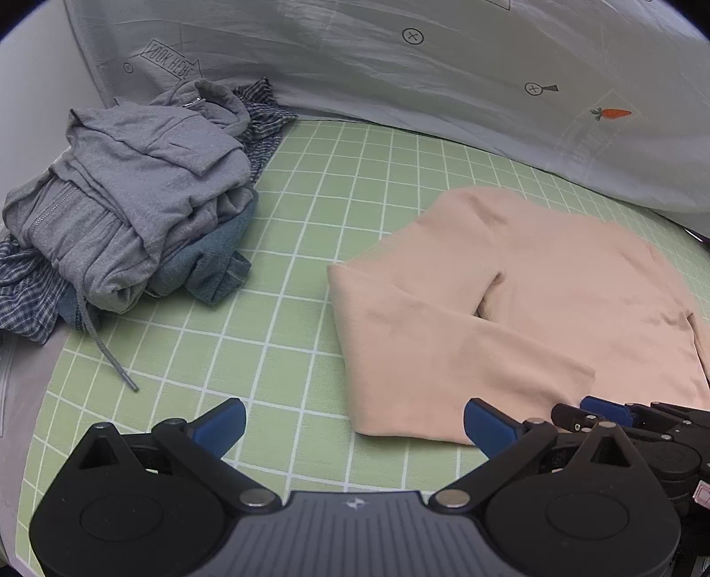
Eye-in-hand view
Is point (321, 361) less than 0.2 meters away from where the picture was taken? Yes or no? no
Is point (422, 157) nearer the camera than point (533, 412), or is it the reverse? point (533, 412)
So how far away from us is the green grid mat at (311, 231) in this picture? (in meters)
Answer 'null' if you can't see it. 0.324 meters
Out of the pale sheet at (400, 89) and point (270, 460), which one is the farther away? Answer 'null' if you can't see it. the pale sheet at (400, 89)
